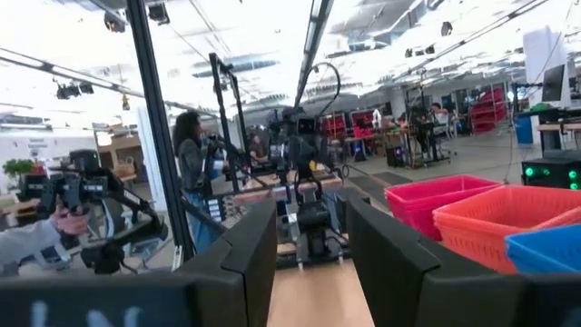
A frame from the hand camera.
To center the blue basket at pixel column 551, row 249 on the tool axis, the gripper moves 0.226 m right and 0.108 m down.
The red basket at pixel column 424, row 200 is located 0.395 m from the end effector's fingertips.
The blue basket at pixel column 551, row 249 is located 0.277 m from the end effector's fingertips.
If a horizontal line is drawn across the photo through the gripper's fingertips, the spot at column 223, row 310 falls below it.
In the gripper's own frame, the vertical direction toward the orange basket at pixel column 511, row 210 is down.
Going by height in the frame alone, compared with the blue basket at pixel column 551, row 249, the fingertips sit higher.
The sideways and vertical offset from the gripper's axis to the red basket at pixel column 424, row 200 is 0.199 m right and 0.156 m down.
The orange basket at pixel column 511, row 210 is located 0.434 m from the end effector's fingertips.
